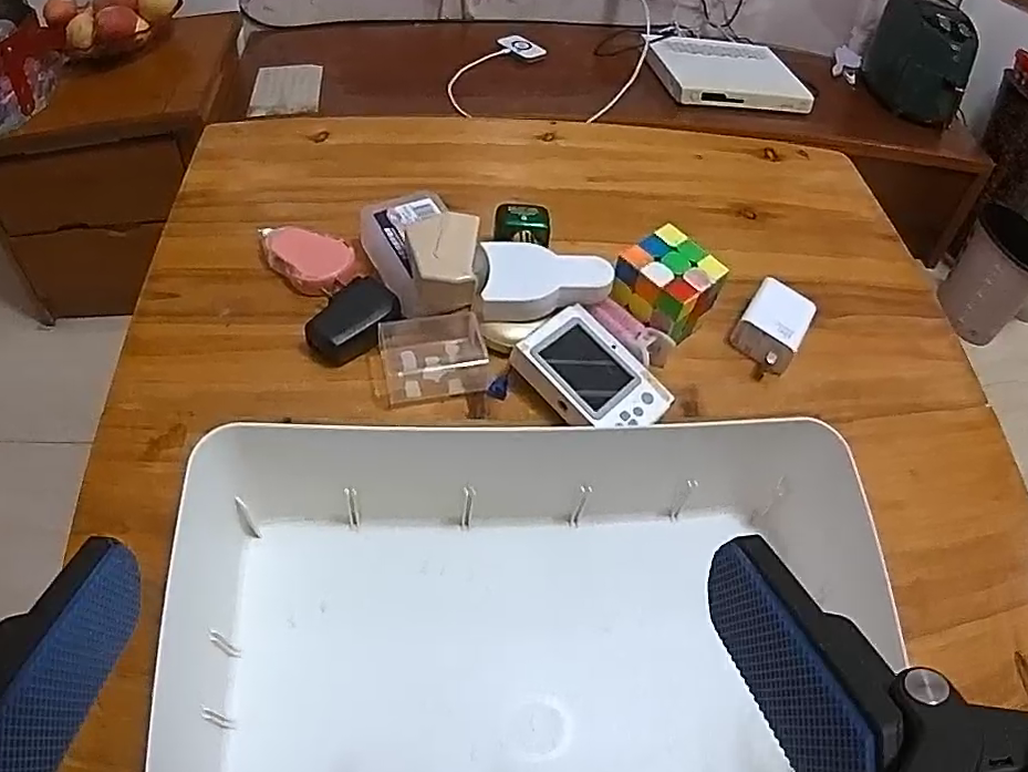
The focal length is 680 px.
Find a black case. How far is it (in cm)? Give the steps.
Position in the image: (351, 319)
Endpoints: (316, 358), (386, 288)
Apparent span = sqrt((386 - 316)^2 + (358 - 288)^2) = 99 px
True span ≈ 6.2 cm
Distance = focal length * true span / apparent span = 680 * 6.2 / 99 = 42.6 cm
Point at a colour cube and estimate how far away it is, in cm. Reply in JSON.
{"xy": [672, 280], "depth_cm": 39.4}
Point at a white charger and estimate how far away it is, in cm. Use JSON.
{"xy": [774, 325], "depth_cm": 40.9}
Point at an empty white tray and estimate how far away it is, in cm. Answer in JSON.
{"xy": [218, 494], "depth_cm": 30.4}
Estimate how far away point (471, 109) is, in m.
1.12
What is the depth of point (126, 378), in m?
0.41
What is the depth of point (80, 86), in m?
1.00
